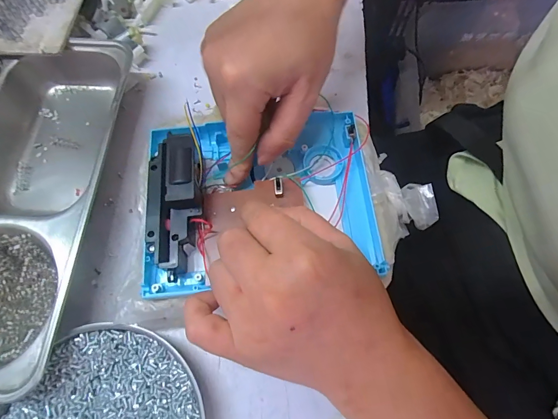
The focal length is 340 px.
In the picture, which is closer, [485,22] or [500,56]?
[485,22]

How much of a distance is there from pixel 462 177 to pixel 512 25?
68.2cm

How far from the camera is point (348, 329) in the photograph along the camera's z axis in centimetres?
16.5

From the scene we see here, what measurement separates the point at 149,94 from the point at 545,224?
340mm

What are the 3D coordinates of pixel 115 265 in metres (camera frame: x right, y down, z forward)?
(-0.130, 0.045, 0.267)

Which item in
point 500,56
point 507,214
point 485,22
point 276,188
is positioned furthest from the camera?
point 500,56

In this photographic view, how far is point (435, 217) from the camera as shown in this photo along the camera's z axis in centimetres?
24.4

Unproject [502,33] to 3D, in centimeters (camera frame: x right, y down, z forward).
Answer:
(51.7, -40.7, 77.5)

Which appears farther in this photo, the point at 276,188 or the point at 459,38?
the point at 459,38

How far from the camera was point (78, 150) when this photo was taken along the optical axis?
0.982 ft

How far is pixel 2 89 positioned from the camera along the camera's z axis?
29.7cm

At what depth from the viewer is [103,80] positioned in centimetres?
31.6

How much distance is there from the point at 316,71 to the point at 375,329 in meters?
0.151

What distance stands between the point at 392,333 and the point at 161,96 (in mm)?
292

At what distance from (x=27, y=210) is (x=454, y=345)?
403 mm

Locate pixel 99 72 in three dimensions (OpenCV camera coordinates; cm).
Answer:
(-16.6, -12.7, 31.1)

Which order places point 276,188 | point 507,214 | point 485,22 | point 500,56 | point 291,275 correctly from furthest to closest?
point 500,56
point 485,22
point 507,214
point 276,188
point 291,275

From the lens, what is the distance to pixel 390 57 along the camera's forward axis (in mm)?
973

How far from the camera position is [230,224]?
0.241 metres

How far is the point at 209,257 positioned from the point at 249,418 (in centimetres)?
11.5

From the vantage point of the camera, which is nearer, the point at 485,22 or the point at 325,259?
the point at 325,259

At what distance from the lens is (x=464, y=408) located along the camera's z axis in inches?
6.29

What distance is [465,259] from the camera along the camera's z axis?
32.4 cm
